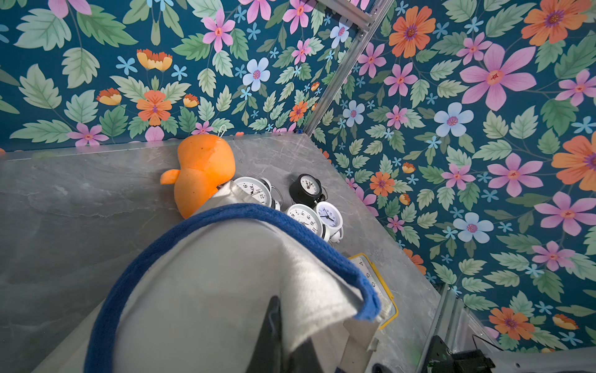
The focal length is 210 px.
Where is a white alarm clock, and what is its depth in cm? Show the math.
Position in the image: (301, 213)
Edges: (291, 206), (328, 231)
Size in the image = sqrt((328 - 291)**2 + (231 - 206)**2) = 45 px
Real size ~ 10.9 cm
Depth = focal length * real size / size in the image = 210 * 10.9 / 45 = 50.9 cm
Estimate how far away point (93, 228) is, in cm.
34.6
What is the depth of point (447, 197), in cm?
61.2
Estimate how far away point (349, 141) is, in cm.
78.4
